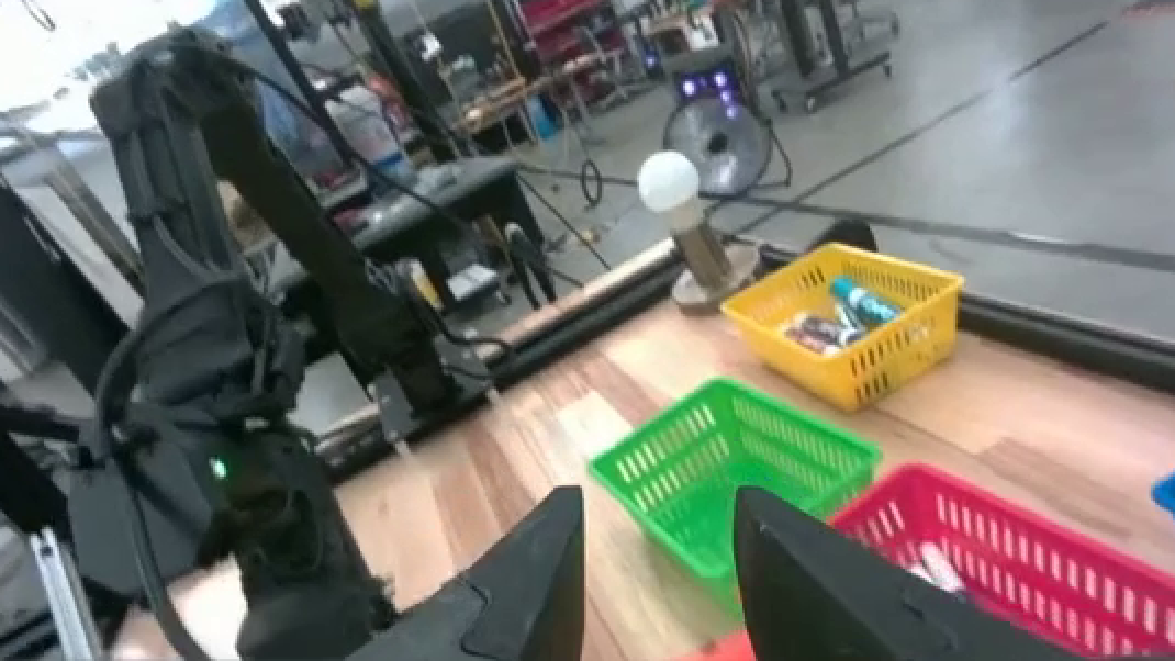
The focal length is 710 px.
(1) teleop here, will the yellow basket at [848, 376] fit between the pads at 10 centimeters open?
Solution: No.
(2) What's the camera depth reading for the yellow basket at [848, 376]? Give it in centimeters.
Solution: 46.1 centimeters.
